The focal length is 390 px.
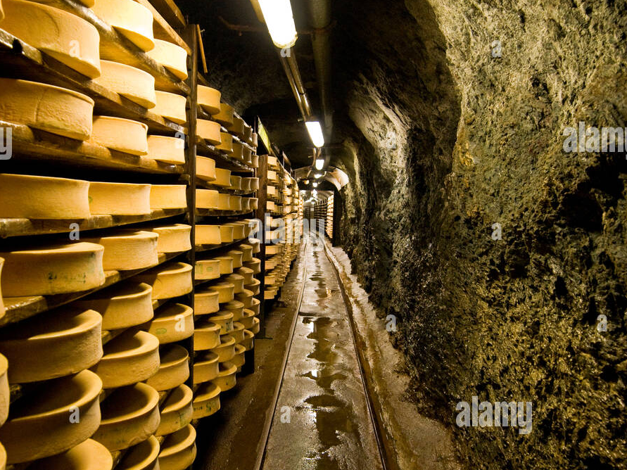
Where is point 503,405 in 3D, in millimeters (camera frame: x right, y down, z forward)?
(1352, 1231, 2842)

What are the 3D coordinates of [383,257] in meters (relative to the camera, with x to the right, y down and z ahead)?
(1.52, 0.52, 8.80)

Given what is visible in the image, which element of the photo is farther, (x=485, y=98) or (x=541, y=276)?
(x=485, y=98)

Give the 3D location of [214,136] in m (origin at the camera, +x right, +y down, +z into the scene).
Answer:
(-0.82, -0.80, 3.27)

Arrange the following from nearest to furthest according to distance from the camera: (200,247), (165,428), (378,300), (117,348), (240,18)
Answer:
1. (117,348)
2. (165,428)
3. (200,247)
4. (240,18)
5. (378,300)

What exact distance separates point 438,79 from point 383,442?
155 inches

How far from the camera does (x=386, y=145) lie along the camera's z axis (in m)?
8.01

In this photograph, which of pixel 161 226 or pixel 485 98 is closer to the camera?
pixel 161 226

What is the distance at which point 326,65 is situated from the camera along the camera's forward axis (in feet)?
18.1

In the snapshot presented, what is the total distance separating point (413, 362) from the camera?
5.13 meters

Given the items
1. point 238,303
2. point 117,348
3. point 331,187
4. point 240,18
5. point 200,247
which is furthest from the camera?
point 331,187

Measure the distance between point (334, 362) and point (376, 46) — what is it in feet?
15.4

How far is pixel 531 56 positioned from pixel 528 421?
7.56ft

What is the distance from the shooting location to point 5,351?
1213mm

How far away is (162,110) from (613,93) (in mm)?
2337

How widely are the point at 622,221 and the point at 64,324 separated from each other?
2.45 m

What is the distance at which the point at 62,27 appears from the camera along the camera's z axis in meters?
1.38

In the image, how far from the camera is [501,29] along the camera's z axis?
303 centimetres

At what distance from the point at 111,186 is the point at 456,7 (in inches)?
120

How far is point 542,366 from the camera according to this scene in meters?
2.39

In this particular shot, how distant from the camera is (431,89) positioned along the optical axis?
4.77 meters

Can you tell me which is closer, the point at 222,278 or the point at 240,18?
the point at 222,278

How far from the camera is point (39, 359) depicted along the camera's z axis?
1258 mm
